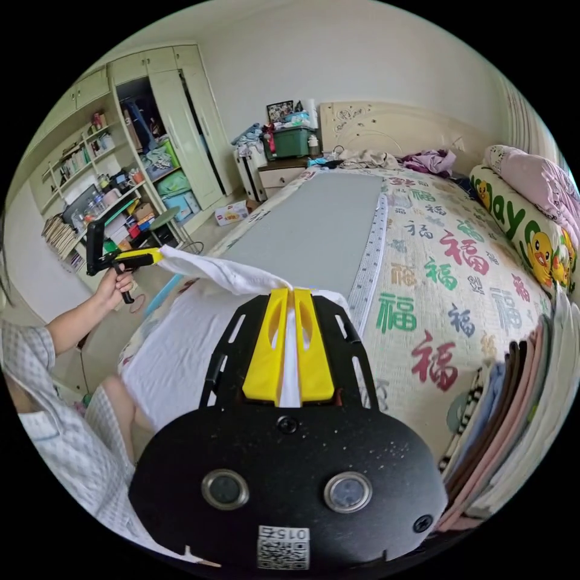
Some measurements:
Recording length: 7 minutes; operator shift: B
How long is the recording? 7 minutes
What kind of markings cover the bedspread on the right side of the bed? Colorful Chinese characters
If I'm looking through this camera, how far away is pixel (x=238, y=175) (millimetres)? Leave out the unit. 2856
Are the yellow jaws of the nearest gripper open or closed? Closed, pinching white fabric
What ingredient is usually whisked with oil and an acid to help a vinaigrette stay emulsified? Mustard
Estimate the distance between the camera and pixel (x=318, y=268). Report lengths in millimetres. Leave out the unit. 587
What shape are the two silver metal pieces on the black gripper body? Round
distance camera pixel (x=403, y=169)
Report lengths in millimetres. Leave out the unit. 1302
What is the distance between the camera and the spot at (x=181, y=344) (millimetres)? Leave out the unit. 452
